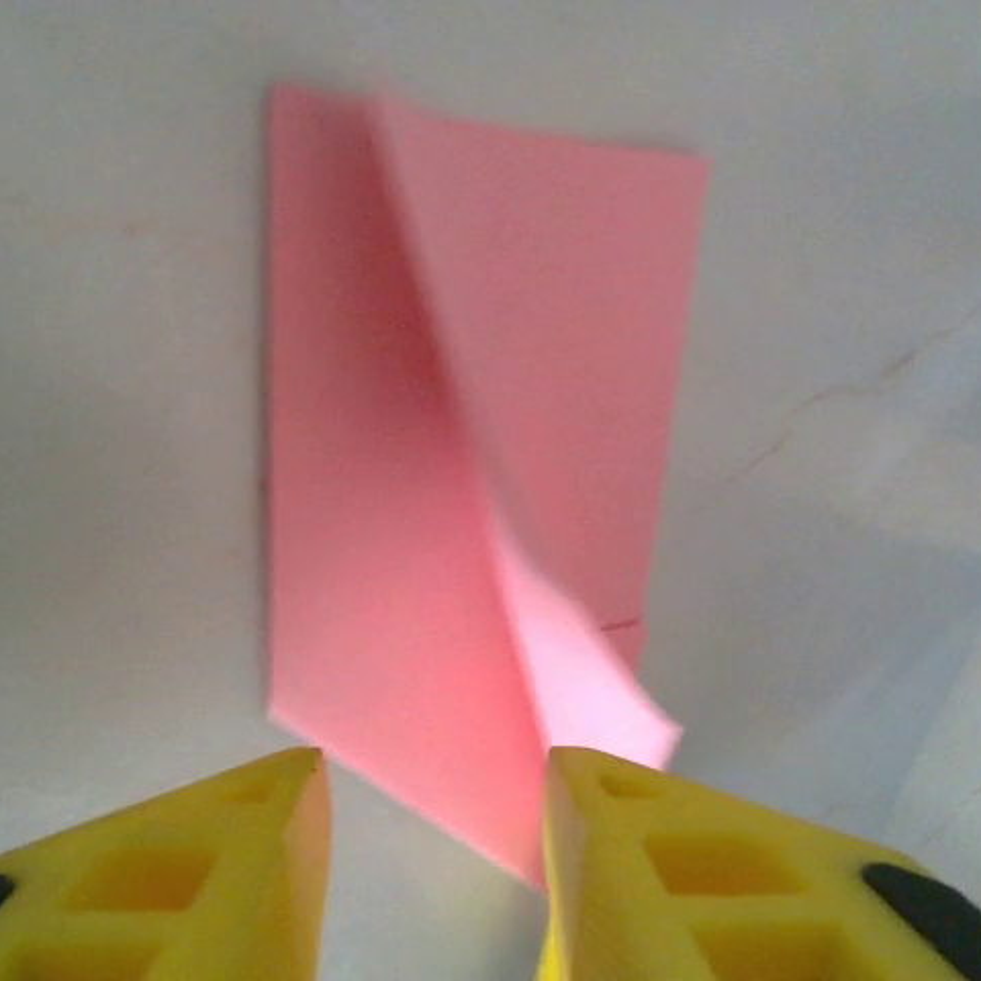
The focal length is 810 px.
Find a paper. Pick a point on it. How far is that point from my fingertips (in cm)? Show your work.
Where the fingertips would meet: pixel (435, 788), depth ≈ 9.4 cm
Paper: pixel (483, 285), depth ≈ 14.2 cm
Ahead = object depth - fingertip depth = 14.2 - 9.4 = 4.8 cm
Right of the fingertips ≈ 0.9 cm
Down from the fingertips ≈ -7.1 cm
Distance = √(ahead² + right² + down²) = √(4.8² + 0.9² + (-7.1)²) = 8.6 cm
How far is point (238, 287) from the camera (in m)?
0.117
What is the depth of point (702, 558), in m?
0.202
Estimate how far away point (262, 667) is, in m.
0.137
